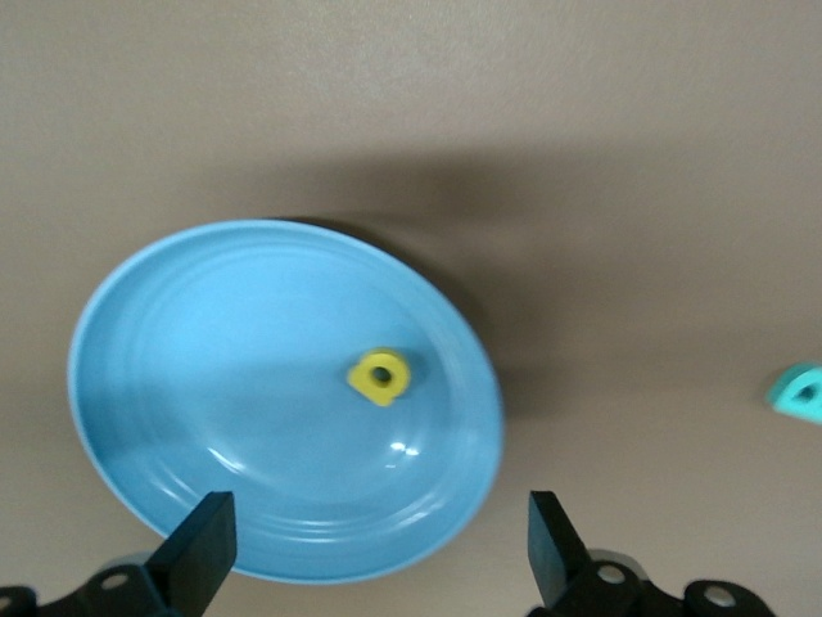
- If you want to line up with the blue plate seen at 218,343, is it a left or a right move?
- left
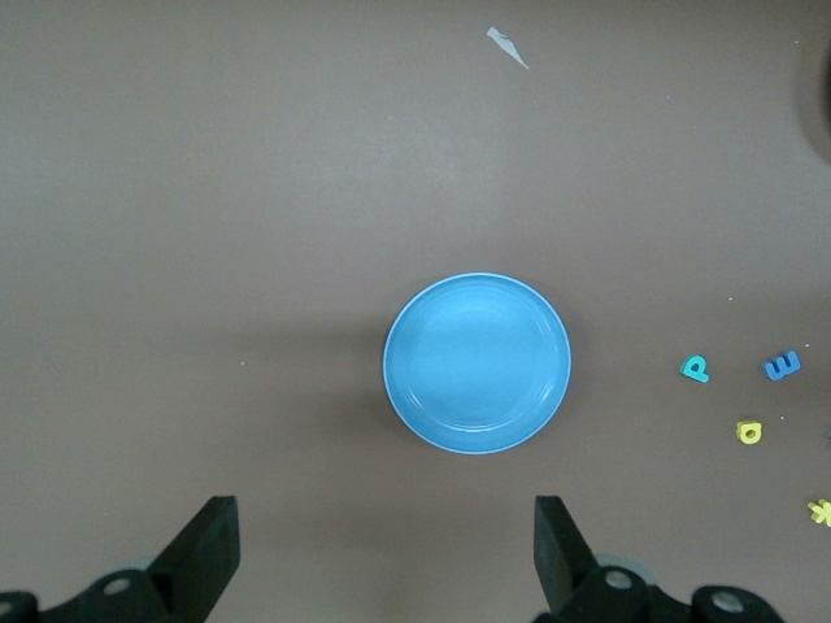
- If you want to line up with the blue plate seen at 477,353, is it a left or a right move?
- right
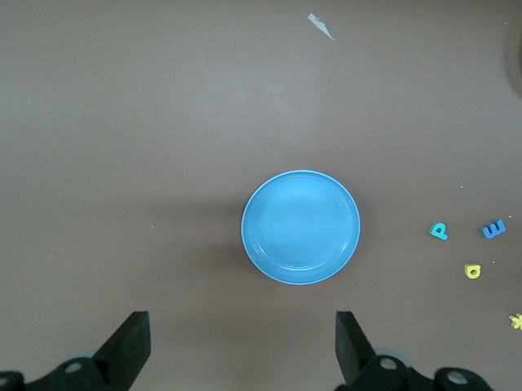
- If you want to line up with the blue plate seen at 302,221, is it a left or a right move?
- right
